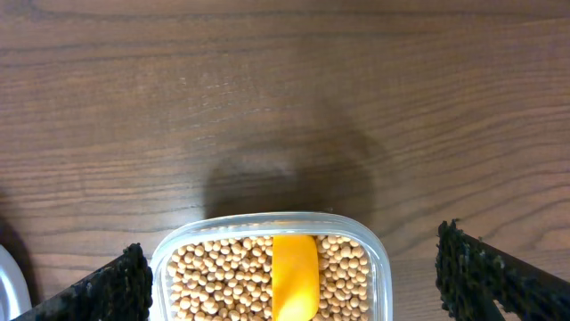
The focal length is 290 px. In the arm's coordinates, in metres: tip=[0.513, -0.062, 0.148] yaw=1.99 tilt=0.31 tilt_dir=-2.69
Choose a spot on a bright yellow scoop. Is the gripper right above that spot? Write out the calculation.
Bright yellow scoop: pixel (296, 259)
Where the gripper would land: (285, 179)
Gap right in the picture ≈ 0.007 m
Gap up in the picture ≈ -0.040 m
Picture right, in the arm's axes = (cos(yaw), sin(yaw)) = (cos(1.99), sin(1.99)) = (-0.407, 0.913)
Picture up, in the arm's axes = (-sin(yaw), cos(yaw)) = (-0.913, -0.407)
Move = gap right · picture right + gap up · picture up = 0.007 · (-0.407, 0.913) + (-0.040) · (-0.913, -0.407) = (0.034, 0.023) m
New position = tip + move = (0.513, -0.062) + (0.034, 0.023) = (0.547, -0.039) m
Length of the move = √(0.034² + 0.023²) = 0.041 m
Lined up (within 0.02 m)? 0.041 ≥ 0.02, so no
